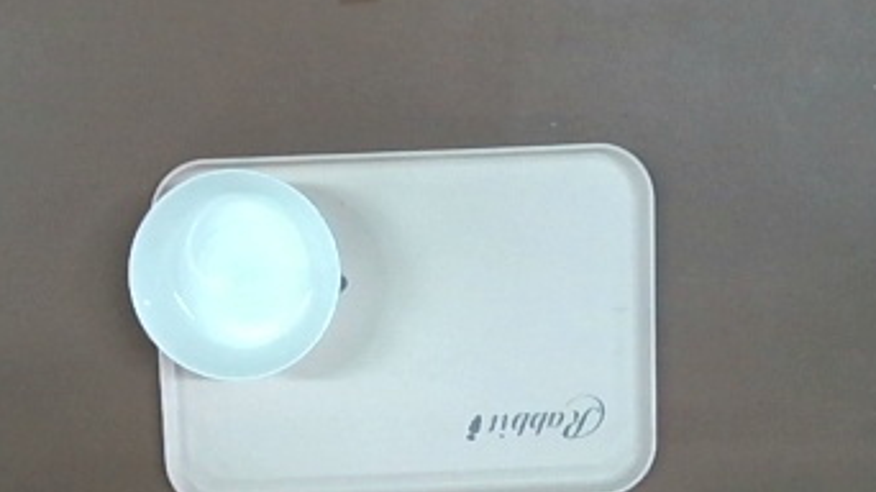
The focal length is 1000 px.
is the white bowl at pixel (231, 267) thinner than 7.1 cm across No.
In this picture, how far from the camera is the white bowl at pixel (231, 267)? It's 23.4 in away.
